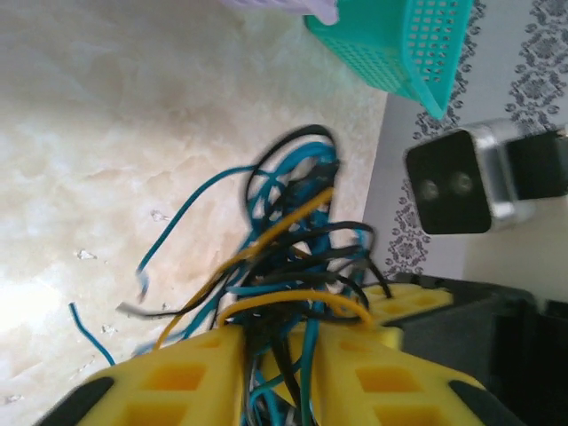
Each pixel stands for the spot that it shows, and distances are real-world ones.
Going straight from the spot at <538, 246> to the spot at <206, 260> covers 224 mm.
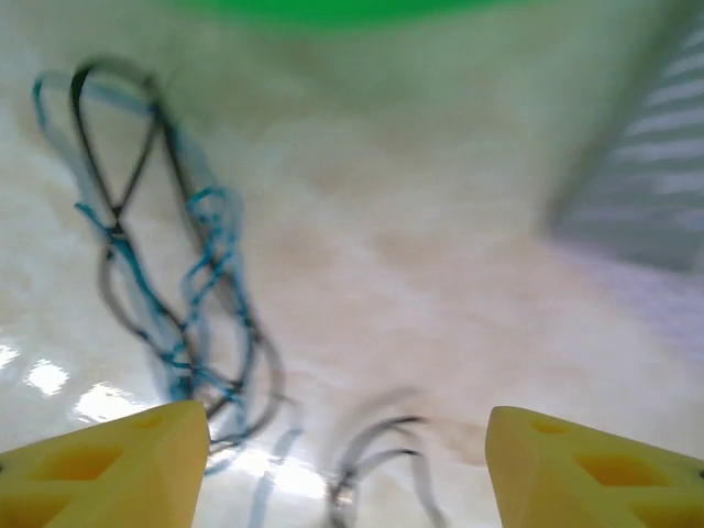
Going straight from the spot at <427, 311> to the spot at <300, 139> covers 90 mm.
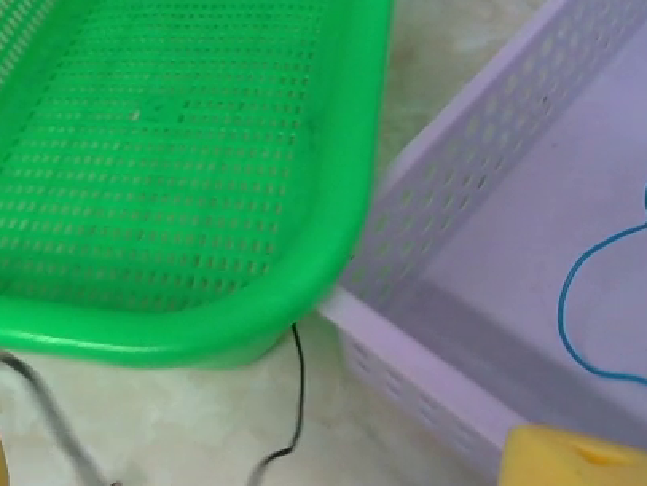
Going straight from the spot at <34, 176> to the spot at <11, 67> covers 86 mm.
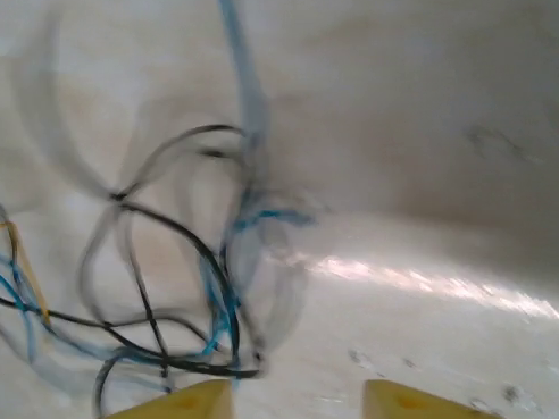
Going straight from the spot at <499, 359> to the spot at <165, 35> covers 138 mm.
